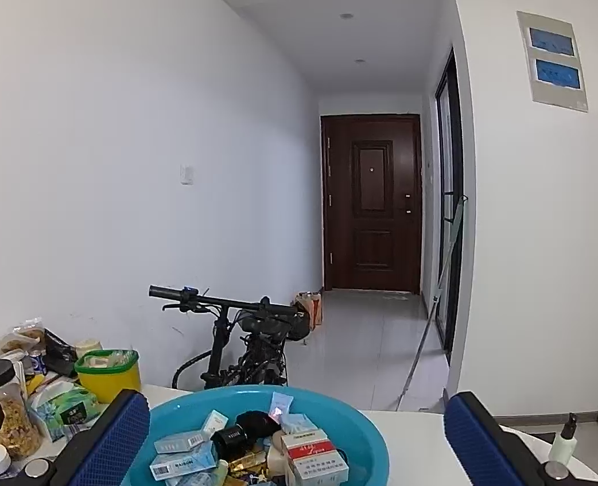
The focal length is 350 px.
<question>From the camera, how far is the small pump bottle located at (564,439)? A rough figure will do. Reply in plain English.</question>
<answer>About 34 centimetres.</answer>
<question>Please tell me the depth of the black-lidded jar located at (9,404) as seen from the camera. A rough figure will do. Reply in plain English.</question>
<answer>The camera is 39 centimetres from the black-lidded jar located at (9,404).</answer>
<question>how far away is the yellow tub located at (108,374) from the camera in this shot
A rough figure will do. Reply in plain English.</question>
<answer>Approximately 60 centimetres.</answer>
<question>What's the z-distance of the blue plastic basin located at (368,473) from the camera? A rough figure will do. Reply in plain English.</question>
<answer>Approximately 34 centimetres.</answer>
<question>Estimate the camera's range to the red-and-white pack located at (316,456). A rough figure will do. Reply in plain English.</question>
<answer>I'd estimate 35 centimetres.</answer>
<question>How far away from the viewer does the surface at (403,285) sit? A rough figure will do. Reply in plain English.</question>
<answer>The depth is 421 centimetres.</answer>
